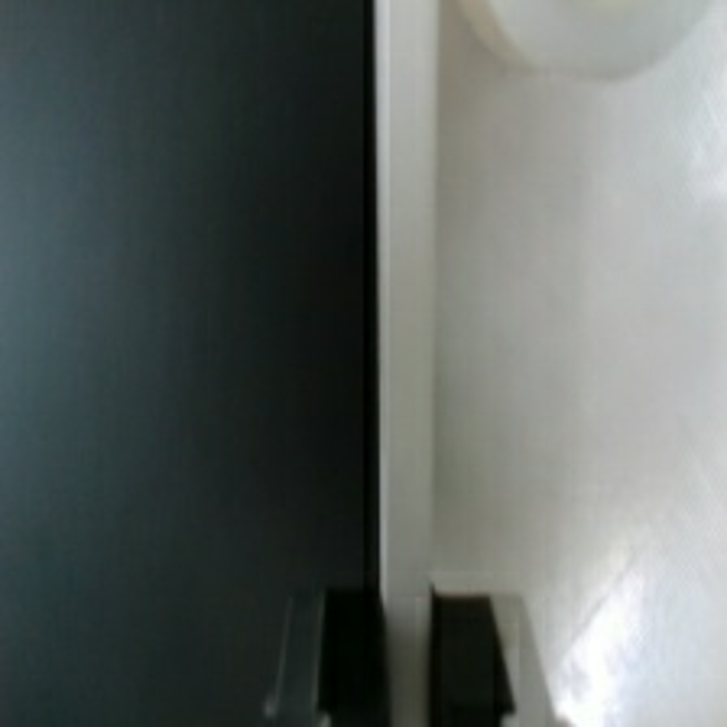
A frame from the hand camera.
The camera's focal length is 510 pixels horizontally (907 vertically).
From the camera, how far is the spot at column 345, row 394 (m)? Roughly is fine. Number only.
0.10

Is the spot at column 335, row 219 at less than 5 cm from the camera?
No

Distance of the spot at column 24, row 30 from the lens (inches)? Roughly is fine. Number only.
4

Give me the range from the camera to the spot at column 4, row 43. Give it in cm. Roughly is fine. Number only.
9

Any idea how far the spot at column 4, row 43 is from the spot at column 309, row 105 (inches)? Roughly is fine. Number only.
2

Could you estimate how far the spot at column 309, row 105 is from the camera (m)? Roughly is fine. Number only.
0.09

